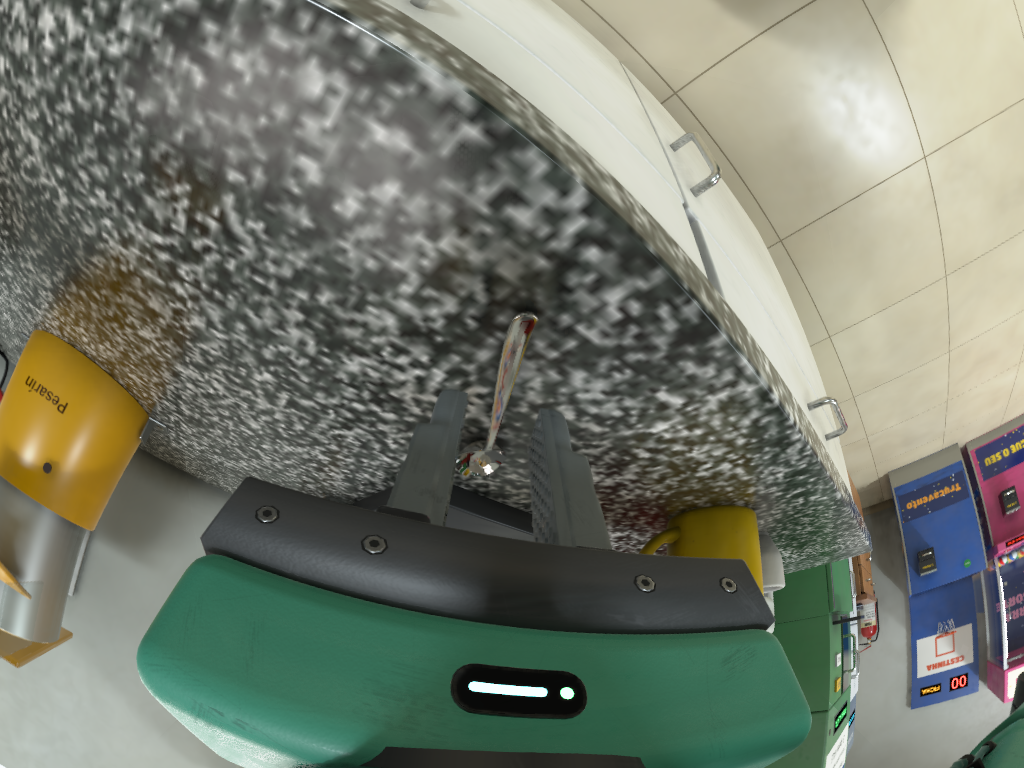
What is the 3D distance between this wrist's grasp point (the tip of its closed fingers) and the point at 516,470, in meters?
0.10

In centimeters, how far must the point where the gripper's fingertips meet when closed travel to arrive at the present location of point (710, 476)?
15.8

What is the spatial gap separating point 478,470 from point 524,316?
13.6 cm

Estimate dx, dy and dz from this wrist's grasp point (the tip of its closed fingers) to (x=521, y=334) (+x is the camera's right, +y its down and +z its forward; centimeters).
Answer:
(0.9, -3.3, -1.3)

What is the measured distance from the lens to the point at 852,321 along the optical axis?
1156 mm

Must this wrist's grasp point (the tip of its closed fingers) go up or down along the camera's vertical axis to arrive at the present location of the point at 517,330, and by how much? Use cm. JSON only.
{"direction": "up", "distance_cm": 3.4}

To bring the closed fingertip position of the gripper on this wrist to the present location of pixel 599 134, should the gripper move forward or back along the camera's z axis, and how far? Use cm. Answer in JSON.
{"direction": "forward", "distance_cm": 4.2}

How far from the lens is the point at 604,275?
128 millimetres

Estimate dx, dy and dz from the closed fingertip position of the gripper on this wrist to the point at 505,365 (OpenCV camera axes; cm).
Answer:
(0.3, -2.2, 0.0)

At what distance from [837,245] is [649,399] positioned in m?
1.26

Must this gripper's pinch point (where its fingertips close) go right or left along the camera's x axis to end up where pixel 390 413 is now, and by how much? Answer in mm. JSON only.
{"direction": "left", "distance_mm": 60}

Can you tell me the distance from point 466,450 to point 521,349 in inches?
3.20

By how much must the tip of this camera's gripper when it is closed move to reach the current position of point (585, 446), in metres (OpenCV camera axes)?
(0.045, 0.019, 0.060)

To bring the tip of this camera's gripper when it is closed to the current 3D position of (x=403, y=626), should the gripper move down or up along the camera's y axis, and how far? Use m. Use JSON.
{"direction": "down", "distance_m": 0.020}

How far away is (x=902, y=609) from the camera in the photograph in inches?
77.30

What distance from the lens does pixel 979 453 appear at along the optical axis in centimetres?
154.8

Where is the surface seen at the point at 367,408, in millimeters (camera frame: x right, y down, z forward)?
(-78, 13, 219)

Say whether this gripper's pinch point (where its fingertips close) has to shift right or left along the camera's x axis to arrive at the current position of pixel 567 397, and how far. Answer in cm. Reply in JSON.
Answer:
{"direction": "right", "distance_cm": 3.0}

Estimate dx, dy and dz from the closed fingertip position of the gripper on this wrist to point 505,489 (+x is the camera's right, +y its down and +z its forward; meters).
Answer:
(0.001, 0.060, 0.128)

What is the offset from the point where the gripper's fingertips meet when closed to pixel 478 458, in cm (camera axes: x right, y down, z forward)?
(-1.5, 2.9, 8.2)
